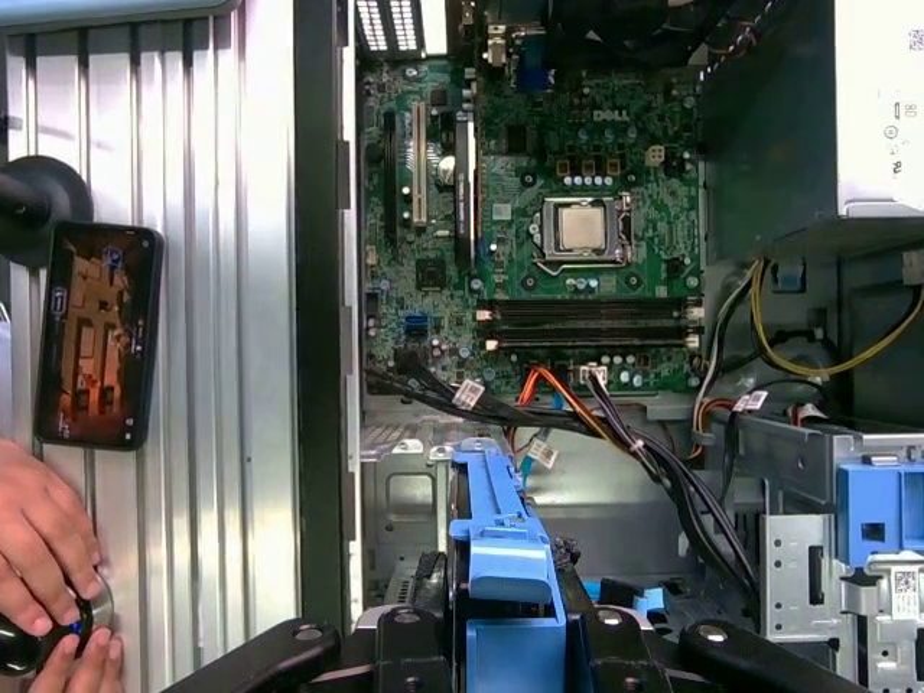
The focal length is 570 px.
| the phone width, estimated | 8 cm |
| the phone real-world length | 16 cm |
